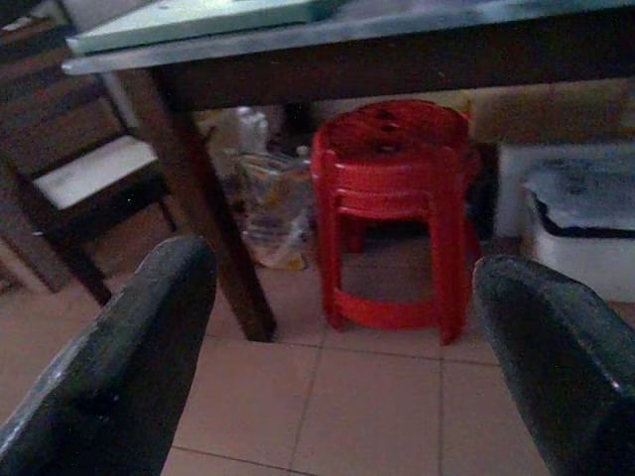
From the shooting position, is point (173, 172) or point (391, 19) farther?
point (173, 172)

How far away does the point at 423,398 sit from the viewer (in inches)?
33.27

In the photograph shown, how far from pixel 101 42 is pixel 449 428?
0.89 meters

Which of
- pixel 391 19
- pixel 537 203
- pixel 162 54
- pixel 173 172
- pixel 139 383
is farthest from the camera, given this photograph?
pixel 537 203

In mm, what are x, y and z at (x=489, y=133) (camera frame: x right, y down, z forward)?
(410, -256, 983)

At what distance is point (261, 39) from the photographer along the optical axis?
461 mm

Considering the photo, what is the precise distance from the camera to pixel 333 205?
76.9cm

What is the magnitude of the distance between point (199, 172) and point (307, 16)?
331 mm

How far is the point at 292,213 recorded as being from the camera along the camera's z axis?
1.08 meters

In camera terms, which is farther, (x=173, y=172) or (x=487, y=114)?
(x=487, y=114)

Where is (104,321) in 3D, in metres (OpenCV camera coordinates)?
(-0.035, 0.014, 0.064)

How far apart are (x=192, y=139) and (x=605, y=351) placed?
26.30 inches

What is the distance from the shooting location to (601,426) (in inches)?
2.39

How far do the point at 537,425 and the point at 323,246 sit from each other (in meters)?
0.78

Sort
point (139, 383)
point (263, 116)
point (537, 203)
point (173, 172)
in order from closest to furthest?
point (139, 383) < point (173, 172) < point (537, 203) < point (263, 116)

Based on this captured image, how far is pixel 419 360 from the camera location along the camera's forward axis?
909mm

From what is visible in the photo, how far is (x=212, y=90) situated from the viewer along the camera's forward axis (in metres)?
0.57

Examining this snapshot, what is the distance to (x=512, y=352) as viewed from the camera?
0.281 ft

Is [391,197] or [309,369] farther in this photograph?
[309,369]

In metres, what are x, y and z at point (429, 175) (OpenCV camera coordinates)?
(0.183, -0.107, 0.689)

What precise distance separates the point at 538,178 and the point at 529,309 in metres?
0.95

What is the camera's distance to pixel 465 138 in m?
0.73

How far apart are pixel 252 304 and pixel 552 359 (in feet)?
2.86
